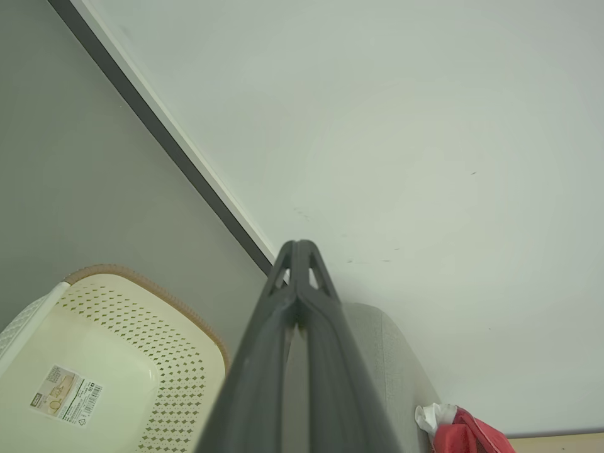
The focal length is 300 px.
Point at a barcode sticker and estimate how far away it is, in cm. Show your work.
Position in the image: (68, 394)
Opposite edges: (41, 385), (94, 408)
Size in pixels = √((94 − 41)² + (408 − 385)²) = 58 px
Actual size ≈ 8.1 cm
Distance = focal length × actual size ÷ size in pixels = 300 × 8.1 ÷ 58 = 41.9 cm
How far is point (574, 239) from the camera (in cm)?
67.7
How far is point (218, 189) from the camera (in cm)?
72.2
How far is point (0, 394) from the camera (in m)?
0.332
